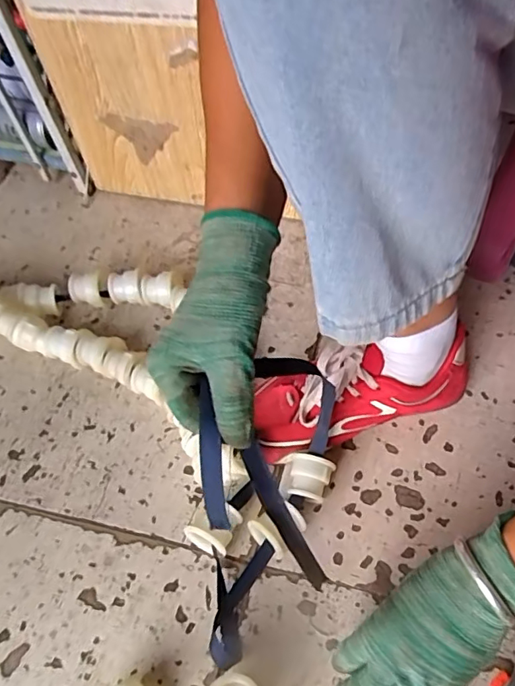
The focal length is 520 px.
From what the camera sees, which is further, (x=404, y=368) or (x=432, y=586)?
(x=404, y=368)

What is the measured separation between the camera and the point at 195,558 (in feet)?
1.496

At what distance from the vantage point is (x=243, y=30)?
257mm

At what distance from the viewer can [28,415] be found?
1.907 ft

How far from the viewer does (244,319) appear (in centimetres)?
33.6

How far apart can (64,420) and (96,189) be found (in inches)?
14.28

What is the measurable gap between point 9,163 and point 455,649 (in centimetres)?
85.4

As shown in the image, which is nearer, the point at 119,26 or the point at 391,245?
the point at 391,245

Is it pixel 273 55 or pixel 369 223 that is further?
pixel 369 223

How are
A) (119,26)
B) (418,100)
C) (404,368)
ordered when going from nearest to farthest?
(418,100), (404,368), (119,26)

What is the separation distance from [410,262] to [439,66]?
0.119 meters

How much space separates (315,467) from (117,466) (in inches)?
8.09

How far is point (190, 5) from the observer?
576mm

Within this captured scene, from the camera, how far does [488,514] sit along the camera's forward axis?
448mm

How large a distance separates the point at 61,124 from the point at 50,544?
50.6 centimetres

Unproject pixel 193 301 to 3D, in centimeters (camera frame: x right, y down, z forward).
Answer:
(-3.8, -2.2, 34.4)

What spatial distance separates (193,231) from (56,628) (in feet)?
1.629

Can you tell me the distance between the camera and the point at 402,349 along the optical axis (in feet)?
1.409

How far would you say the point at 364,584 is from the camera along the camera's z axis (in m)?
0.423

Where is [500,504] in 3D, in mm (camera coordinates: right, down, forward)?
(229, 153, 454)

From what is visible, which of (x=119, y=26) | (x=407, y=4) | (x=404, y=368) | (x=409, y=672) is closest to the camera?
(x=407, y=4)

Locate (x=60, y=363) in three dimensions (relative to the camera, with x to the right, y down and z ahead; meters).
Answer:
(-0.219, 0.031, 0.617)

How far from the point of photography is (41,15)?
637mm
